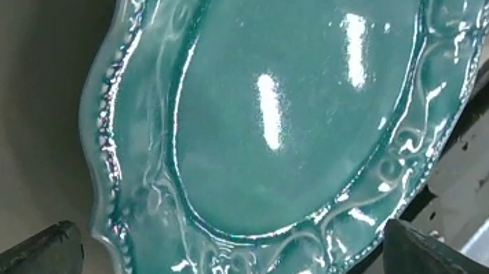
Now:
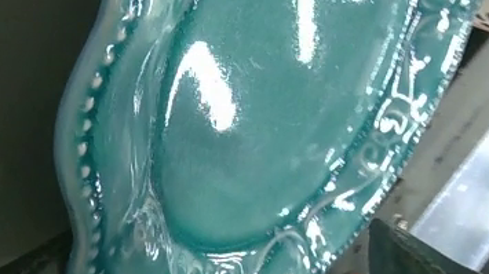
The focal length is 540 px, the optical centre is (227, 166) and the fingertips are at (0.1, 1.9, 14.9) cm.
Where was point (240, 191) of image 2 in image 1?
[253, 187]
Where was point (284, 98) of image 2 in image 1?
[290, 107]
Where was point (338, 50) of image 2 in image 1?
[342, 67]
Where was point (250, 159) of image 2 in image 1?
[261, 158]
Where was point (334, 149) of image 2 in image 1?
[347, 159]
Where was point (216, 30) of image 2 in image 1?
[219, 44]
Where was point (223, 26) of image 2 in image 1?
[226, 42]
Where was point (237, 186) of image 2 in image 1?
[250, 182]
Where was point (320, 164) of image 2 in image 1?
[333, 172]
